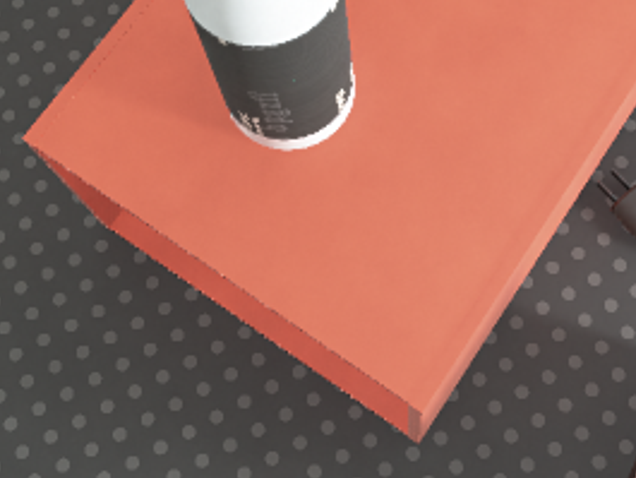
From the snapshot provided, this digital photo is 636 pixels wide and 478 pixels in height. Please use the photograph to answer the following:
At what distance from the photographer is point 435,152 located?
0.582 m

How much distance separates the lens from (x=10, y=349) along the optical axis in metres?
0.747

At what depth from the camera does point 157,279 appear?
2.466 feet

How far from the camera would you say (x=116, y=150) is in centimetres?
59.5

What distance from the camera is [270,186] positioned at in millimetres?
584

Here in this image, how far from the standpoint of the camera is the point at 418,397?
0.551 m

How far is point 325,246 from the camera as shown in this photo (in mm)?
574

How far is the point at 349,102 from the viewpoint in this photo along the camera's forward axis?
1.910 feet
